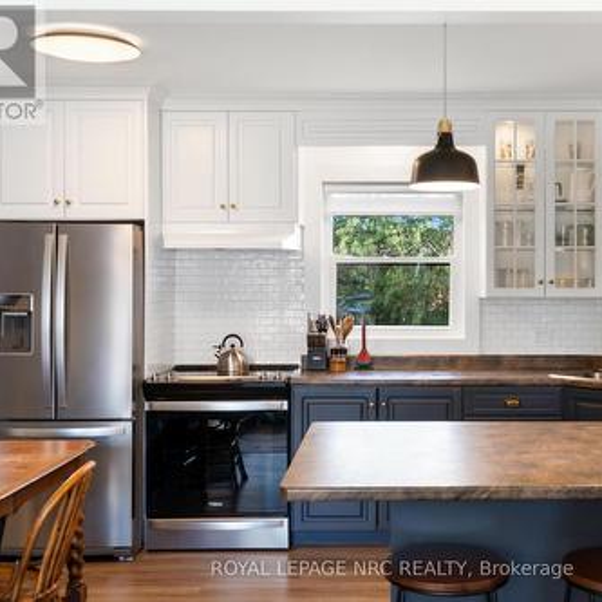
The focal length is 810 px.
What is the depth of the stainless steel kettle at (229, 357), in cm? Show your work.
Endpoints: (231, 332), (231, 376)
True size: about 25.8 cm
Size in the image = 376 - 332 = 44 px
Distance from the camera = focal length * true size / size in the image = 810 * 25.8 / 44 = 475.0 cm
